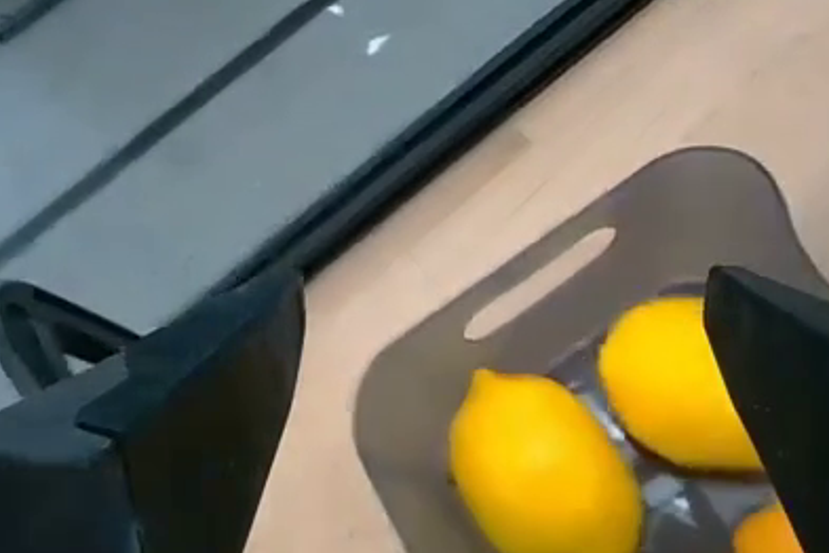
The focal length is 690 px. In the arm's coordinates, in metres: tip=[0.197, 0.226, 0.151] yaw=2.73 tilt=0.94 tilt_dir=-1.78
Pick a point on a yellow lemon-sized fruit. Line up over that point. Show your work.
Yellow lemon-sized fruit: pixel (545, 480)
Going straight down, the gripper lands at: (579, 449)
Offset right in the picture ≈ -0.010 m
Offset up in the picture ≈ -0.009 m
Picture right, in the arm's axes = (cos(yaw), sin(yaw)) = (cos(2.73), sin(2.73)) = (-0.916, 0.400)
Picture up, in the arm's axes = (-sin(yaw), cos(yaw)) = (-0.400, -0.916)
Move = offset right * picture right + offset up * picture up = -0.010 * (-0.916, 0.400) + (-0.009) * (-0.400, -0.916) = (0.013, 0.004) m
New position = tip + move = (0.197, 0.226) + (0.013, 0.004) = (0.210, 0.230) m
Distance to move = sqrt(0.013^2 + 0.004^2) = 0.014 m
Lined up before moving (within 0.02 m)? 0.014 < 0.02, so yes
